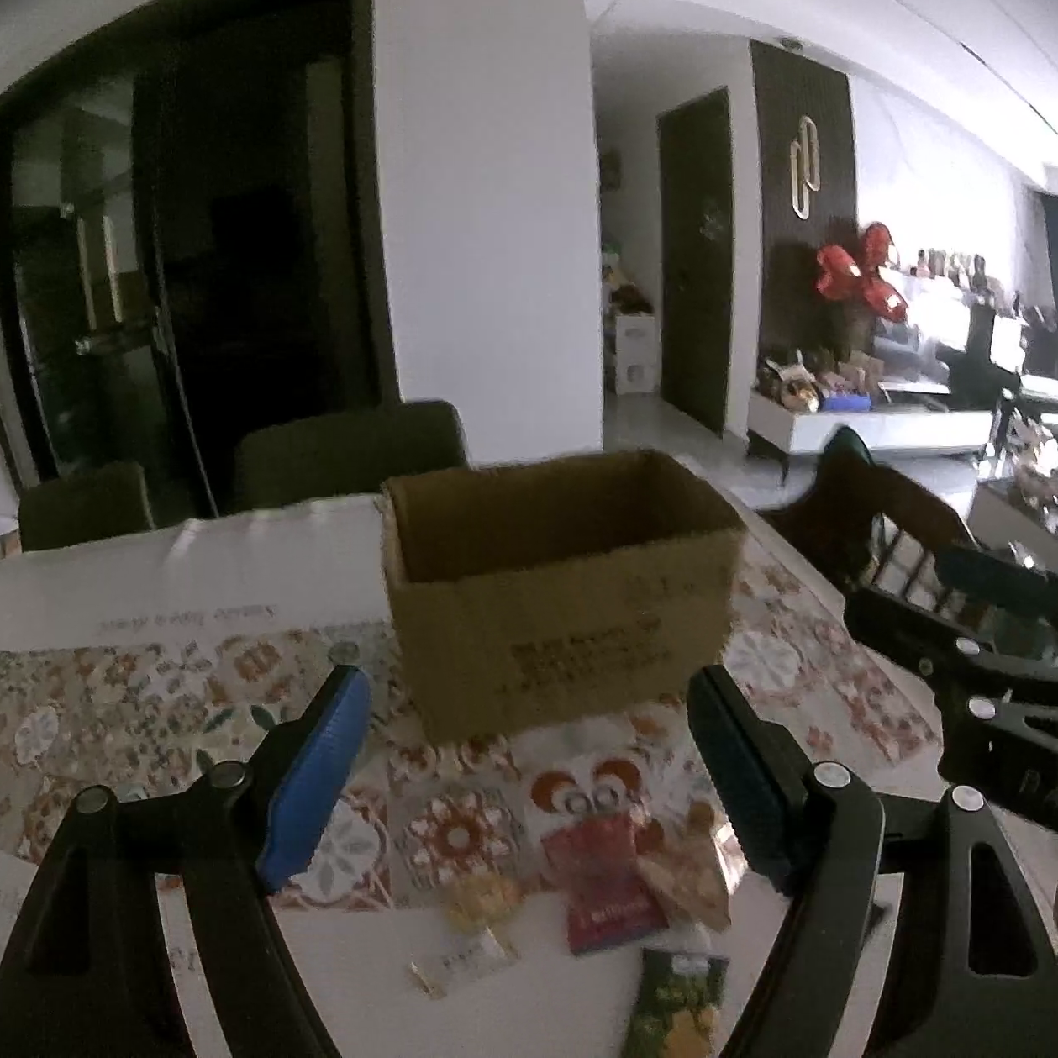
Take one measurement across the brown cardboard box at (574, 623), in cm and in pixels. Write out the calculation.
True size ≈ 20.0 cm
Edges: (553, 460), (586, 714)
Size in pixels = √((586 − 553)² + (714 − 460)²) = 256 px
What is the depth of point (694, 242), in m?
2.701
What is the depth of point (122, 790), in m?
0.289
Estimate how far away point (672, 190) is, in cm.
274.5
